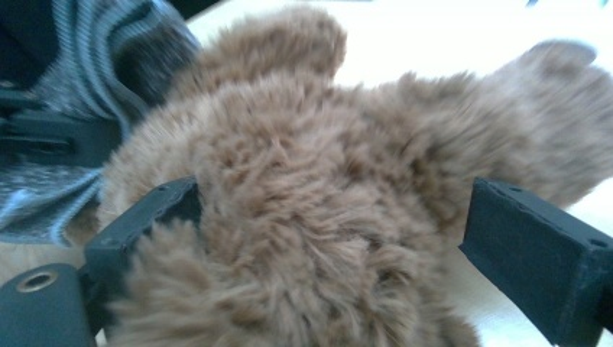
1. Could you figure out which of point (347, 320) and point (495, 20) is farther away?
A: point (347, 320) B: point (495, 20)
B
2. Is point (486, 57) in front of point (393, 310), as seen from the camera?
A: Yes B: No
B
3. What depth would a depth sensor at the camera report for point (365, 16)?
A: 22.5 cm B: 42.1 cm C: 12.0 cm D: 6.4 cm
B
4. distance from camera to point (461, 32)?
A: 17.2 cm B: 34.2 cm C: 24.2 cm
B
